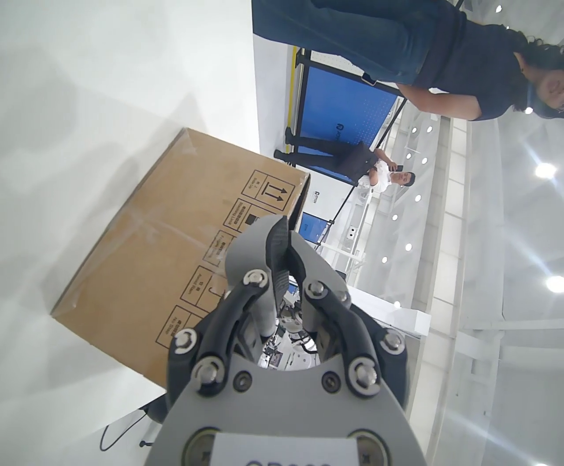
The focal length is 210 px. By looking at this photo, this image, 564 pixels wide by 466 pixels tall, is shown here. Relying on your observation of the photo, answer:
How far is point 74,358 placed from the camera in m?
0.218

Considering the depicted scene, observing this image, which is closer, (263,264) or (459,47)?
(263,264)

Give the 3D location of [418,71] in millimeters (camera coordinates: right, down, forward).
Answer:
(517, -636, 778)

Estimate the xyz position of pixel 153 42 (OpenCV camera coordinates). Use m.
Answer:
(-0.115, -0.166, 0.170)

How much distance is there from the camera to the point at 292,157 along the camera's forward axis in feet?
8.550

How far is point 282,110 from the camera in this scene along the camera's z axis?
7.388ft

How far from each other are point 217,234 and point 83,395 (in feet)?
0.962

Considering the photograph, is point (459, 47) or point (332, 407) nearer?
point (332, 407)

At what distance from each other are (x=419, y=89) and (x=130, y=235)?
1.183 metres

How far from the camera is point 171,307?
17.6 cm

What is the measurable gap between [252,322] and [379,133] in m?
2.802

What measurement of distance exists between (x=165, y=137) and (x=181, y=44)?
0.091m

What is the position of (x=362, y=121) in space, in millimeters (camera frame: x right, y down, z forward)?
(844, -1237, 2284)

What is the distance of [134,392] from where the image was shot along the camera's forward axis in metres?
0.369

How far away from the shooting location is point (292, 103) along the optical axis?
239.7cm

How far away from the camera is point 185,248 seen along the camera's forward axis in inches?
7.63

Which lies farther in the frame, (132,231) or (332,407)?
(132,231)

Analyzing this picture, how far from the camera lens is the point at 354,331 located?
0.070 m

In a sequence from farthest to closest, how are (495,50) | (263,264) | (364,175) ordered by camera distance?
(364,175) > (495,50) > (263,264)

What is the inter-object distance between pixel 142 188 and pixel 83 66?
4.21 inches

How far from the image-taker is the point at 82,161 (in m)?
0.158

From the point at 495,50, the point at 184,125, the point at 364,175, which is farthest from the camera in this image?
the point at 364,175

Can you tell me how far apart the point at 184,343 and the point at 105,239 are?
188 millimetres
